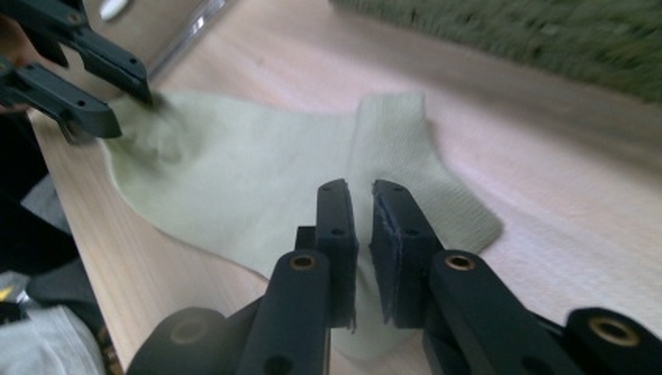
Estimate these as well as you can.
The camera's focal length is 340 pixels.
Subtracting the depth of the spot at pixel x=509, y=64 from that of the sock @ x=258, y=188 gives 26 millimeters.
Subtracting the depth of the spot at pixel x=227, y=250 from that of the spot at pixel x=100, y=157 gives 73 millimeters.
Subtracting the depth of the spot at pixel x=292, y=233 from that of the spot at pixel x=122, y=105 gives 65 millimeters.
distance from the spot at pixel x=100, y=157 to the sock @ x=258, y=188 is roughly 137 millimeters
The depth of the spot at pixel x=186, y=289 is 151 millimeters.
